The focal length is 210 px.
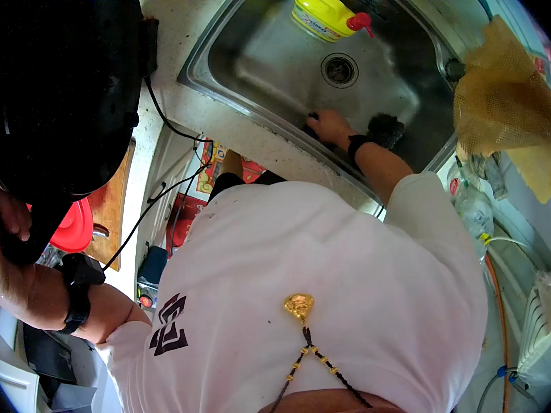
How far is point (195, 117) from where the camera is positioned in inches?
15.35

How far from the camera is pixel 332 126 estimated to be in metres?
0.445

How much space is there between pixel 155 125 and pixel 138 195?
0.667ft

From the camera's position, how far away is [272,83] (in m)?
0.516

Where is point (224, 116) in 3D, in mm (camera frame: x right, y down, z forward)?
(-102, -181, 390)

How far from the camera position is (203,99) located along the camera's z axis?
0.366 meters

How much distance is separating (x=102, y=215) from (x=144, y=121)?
341mm

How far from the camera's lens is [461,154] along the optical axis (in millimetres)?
383

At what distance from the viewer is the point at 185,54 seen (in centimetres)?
31.1

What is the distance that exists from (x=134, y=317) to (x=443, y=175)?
0.742 metres

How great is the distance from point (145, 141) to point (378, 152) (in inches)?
19.73

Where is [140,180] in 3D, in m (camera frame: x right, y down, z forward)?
(-0.344, -0.073, 0.461)

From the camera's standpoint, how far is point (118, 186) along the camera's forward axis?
0.439 meters

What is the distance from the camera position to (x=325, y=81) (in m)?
0.523

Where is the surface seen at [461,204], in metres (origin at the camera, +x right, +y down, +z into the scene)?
(0.523, -0.017, 0.424)

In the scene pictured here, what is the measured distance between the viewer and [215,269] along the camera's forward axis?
17.7 centimetres
